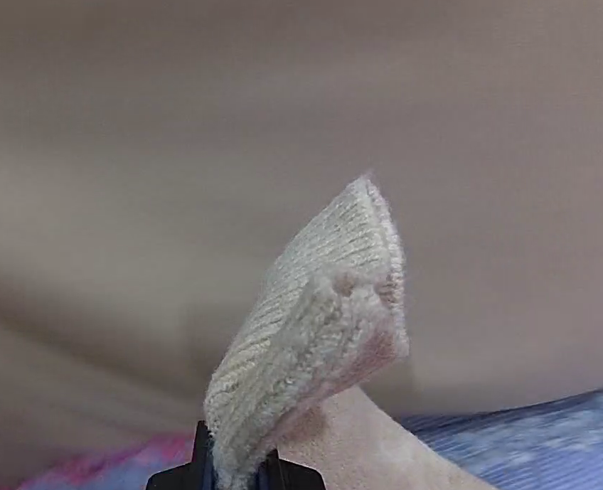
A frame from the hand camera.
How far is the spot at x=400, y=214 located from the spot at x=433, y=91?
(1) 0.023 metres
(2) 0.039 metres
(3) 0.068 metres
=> (3) 0.068 metres
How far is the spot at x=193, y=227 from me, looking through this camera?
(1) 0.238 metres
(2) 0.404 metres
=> (1) 0.238 metres
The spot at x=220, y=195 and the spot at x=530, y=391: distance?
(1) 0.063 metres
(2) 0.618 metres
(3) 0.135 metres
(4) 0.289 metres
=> (4) 0.289 metres
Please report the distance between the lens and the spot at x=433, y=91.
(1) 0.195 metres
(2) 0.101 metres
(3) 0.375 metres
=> (1) 0.195 metres
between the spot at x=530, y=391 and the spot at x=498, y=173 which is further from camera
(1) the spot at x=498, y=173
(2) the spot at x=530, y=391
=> (2) the spot at x=530, y=391
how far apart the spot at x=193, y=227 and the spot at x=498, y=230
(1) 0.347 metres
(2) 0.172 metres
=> (2) 0.172 metres
